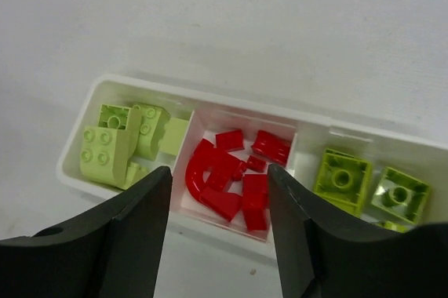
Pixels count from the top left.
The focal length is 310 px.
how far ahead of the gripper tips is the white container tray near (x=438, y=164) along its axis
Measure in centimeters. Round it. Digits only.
3
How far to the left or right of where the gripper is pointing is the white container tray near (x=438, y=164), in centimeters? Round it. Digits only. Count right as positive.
14
